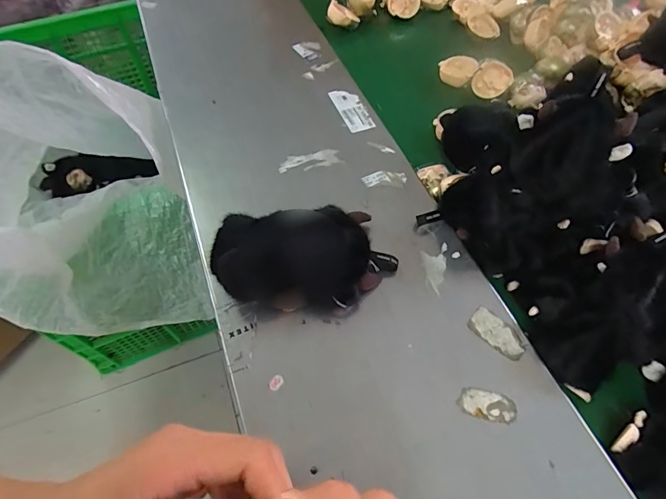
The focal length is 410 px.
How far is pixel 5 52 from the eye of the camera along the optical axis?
0.38 m

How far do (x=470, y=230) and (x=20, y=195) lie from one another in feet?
1.99

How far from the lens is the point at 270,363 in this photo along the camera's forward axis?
33.9 cm

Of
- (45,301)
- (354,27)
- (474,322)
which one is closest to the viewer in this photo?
(474,322)

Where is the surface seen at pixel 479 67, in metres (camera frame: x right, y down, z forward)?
(0.194, -0.241, 0.547)

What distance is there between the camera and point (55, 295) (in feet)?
1.74

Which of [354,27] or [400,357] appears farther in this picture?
[354,27]

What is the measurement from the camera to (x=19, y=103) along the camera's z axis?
43.0 centimetres

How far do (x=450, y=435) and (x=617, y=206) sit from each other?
0.24m

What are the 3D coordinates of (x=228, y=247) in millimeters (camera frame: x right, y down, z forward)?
(-89, -2, 350)

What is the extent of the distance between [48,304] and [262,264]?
353mm

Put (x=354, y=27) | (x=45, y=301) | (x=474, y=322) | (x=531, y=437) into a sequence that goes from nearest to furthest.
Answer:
(x=531, y=437) → (x=474, y=322) → (x=45, y=301) → (x=354, y=27)

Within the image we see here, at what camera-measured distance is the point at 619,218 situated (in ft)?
1.16

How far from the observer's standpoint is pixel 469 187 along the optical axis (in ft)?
1.27

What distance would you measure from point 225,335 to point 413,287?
0.17m

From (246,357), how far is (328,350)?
6.8 cm

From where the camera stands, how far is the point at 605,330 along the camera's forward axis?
31.4 centimetres

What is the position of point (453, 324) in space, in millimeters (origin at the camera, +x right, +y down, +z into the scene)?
(103, 64, 352)

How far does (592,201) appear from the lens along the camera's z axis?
1.177 feet

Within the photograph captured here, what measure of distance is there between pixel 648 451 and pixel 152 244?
0.65 metres

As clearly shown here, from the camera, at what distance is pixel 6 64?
15.66 inches

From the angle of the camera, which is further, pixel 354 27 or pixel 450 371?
pixel 354 27
